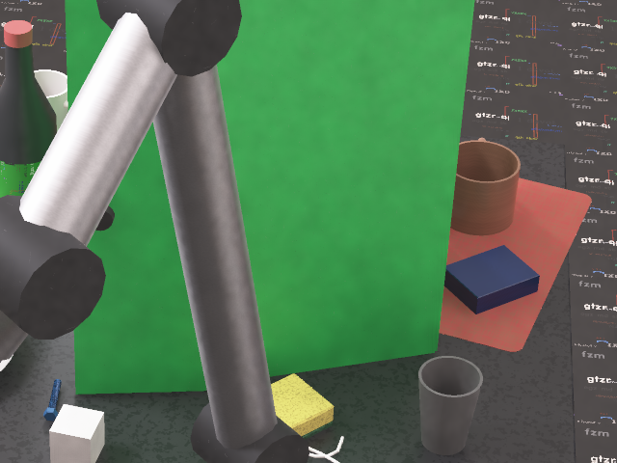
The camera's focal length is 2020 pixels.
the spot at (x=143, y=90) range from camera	1.5 m
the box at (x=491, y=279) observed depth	2.3 m
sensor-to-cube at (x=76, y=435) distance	2.0 m
